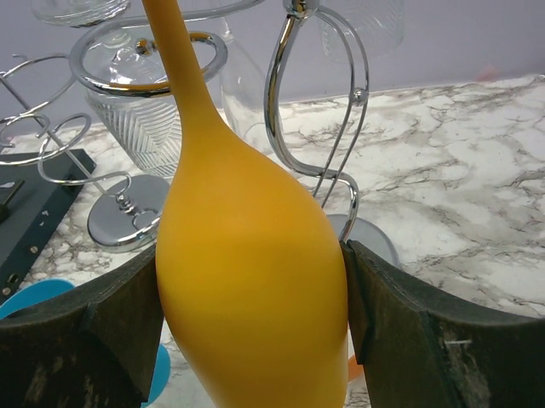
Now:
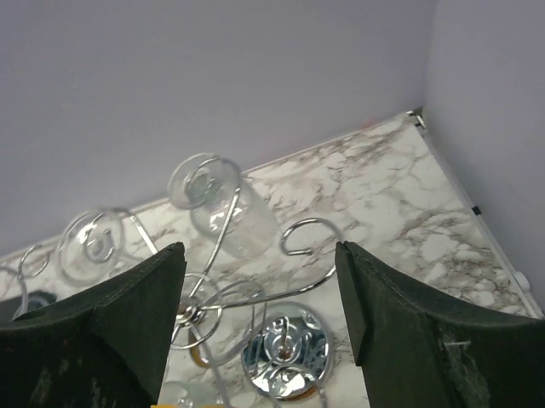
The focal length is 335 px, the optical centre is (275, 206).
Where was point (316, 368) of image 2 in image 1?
hidden
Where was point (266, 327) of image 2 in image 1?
hidden
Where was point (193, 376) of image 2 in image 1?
hidden
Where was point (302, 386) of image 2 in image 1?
hidden
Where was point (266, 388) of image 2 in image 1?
hidden
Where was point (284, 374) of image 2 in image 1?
hidden
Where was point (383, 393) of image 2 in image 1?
on the gripper
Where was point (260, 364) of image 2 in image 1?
hidden
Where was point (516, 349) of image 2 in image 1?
on the gripper
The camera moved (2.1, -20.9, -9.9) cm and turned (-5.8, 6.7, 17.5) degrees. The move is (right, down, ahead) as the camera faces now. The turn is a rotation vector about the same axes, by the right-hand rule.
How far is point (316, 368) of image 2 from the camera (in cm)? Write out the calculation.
Match in image 1: hidden, so can't triangulate
Estimated depth ~ 48.6 cm
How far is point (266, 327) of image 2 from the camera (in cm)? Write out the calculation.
Match in image 1: hidden, so can't triangulate
Estimated depth ~ 54.1 cm
